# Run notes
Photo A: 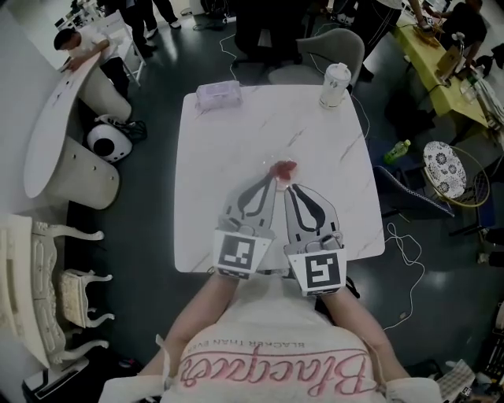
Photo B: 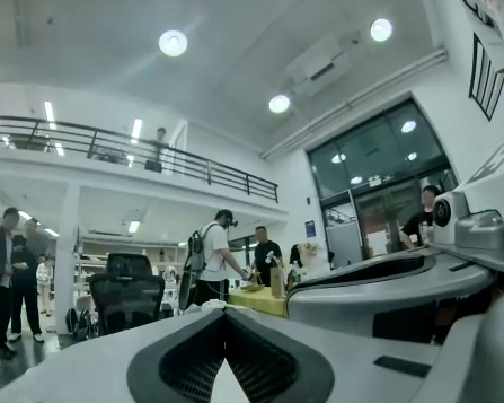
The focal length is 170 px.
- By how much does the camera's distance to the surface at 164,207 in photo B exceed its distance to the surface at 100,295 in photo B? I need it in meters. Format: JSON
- {"estimate_m": 2.63}
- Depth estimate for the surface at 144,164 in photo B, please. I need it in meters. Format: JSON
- {"estimate_m": 3.05}
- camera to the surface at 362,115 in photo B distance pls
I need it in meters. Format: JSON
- {"estimate_m": 4.32}
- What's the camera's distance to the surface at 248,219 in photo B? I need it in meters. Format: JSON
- {"estimate_m": 4.98}
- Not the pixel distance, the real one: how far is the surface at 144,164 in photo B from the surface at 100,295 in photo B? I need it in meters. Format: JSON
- {"estimate_m": 2.99}
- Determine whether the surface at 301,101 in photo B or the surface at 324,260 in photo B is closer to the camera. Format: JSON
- {"estimate": "surface at 324,260 in photo B"}
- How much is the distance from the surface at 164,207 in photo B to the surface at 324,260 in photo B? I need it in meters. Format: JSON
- {"estimate_m": 4.09}
